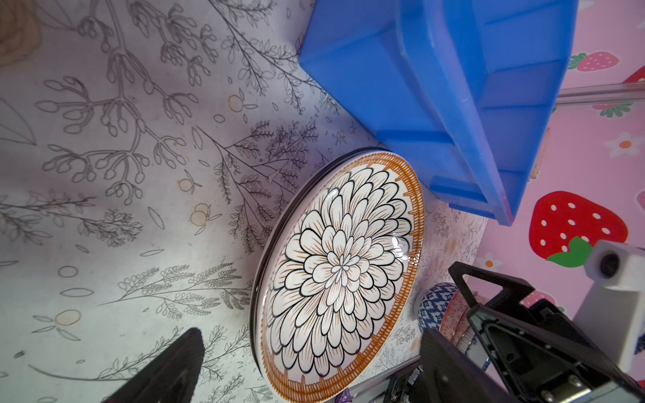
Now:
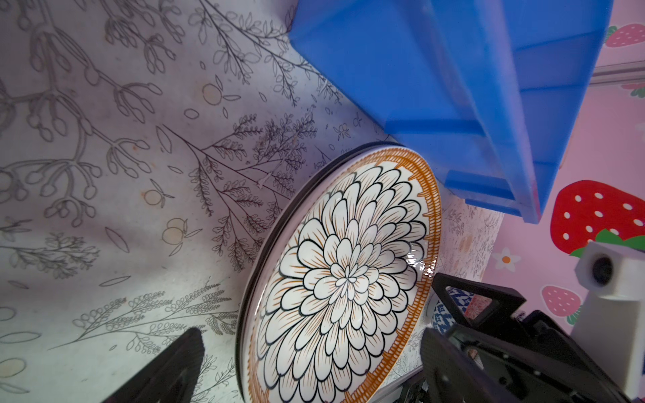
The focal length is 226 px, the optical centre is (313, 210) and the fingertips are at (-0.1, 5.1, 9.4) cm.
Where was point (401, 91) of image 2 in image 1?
[389, 106]
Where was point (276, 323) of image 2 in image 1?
[280, 299]
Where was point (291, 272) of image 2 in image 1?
[294, 256]
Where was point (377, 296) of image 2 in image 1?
[368, 285]
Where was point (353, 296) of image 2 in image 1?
[346, 283]
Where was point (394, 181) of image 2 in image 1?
[383, 181]
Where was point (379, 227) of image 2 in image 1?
[370, 222]
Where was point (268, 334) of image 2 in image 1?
[274, 308]
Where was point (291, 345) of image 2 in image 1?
[292, 322]
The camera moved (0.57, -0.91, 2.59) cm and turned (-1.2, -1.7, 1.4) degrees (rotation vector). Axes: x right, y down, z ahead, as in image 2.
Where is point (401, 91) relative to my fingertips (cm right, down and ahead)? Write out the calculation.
In image 1: (389, 106)
Lens distortion: small
With the camera's turn undone = (389, 106) rotated by (1.2, 1.7, -1.4) degrees = (395, 97)
Disparity in x = 395 - 401 = -6 px, too small to triangulate
Estimated depth ≈ 13.2 cm
Right of the camera ≈ 5.2 cm
Down from the camera ≈ -6.6 cm
From the fingertips = (right, down, depth) - fingertips = (5.2, -6.6, 13.2) - (-0.1, 5.1, 9.4) = (5.3, -11.7, 3.8) cm
Between the fingers? no
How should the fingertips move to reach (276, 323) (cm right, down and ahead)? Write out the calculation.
In image 1: (280, 299)
Lens distortion: small
With the camera's turn undone = (280, 299) rotated by (1.2, 1.7, -1.4) degrees = (289, 294)
Disparity in y = 294 - 323 = -29 px
Pixels from centre = 294 - 210 = 84 px
Depth = (focal length · move down - pixels from centre · move ahead) / disparity = (226 · (-0.91) - 84 · 2.59) / (-29) = (-205.66 - 217.56) / (-29) = -423.22 / (-29) = 14.6 cm
Right of the camera ≈ -2.4 cm
Down from the camera ≈ 6.8 cm
From the fingertips = (right, down, depth) - fingertips = (-2.4, 6.8, 14.6) - (-0.1, 5.1, 9.4) = (-2.3, 1.7, 5.2) cm
Between the fingers? no
